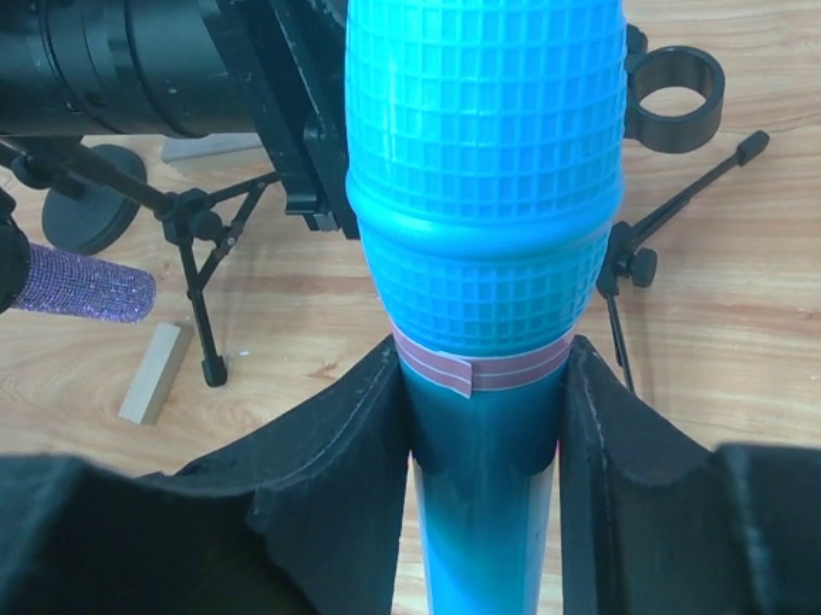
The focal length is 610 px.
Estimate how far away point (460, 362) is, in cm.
10.1
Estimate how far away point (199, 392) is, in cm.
45.1
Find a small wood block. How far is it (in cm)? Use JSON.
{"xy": [142, 405], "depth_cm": 44.9}
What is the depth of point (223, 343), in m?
0.459
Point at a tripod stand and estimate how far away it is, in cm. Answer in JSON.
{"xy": [63, 158], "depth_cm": 35.6}
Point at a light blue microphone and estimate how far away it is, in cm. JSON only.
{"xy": [485, 29], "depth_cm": 7.3}
